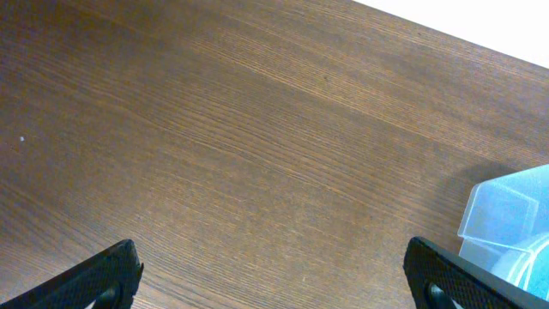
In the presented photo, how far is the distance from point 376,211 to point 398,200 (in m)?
0.03

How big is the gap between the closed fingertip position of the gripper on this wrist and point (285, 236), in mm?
212

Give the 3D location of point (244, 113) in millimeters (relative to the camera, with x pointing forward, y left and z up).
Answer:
(326, 37, 48)

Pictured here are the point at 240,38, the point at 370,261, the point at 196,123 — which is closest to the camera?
the point at 370,261

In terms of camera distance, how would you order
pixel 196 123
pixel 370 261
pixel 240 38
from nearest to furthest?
pixel 370 261 < pixel 196 123 < pixel 240 38

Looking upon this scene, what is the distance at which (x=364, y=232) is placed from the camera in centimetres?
30.3

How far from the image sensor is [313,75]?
1.109 feet

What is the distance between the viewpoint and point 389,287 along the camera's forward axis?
29.2 cm

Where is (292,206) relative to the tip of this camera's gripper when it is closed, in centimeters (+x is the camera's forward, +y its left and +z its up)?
(21.1, -1.9, -2.2)

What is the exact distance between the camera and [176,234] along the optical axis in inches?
11.68

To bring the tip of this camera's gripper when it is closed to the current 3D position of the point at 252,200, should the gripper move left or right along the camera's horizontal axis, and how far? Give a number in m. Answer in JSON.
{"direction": "left", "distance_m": 0.025}

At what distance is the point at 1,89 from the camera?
1.063 ft

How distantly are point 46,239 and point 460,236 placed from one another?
44.6 centimetres

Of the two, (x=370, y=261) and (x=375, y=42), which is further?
(x=375, y=42)

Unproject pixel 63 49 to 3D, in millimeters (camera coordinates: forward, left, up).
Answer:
(337, 260, 129)

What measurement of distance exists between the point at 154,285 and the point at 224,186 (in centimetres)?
12.3

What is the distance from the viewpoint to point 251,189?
1.013 ft

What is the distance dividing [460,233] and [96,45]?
480 mm

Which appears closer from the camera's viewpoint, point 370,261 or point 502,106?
point 370,261

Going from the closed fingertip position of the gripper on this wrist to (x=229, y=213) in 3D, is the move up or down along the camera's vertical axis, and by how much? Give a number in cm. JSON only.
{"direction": "down", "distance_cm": 2.9}

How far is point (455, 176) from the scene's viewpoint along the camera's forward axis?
0.32 meters

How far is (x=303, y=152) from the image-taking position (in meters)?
0.32

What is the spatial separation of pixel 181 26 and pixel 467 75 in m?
0.36

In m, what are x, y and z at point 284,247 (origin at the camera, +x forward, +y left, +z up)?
(0.297, -0.009, -0.099)

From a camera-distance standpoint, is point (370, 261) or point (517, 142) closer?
point (370, 261)

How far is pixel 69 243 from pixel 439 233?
40.0 cm

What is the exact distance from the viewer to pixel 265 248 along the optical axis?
0.30 m
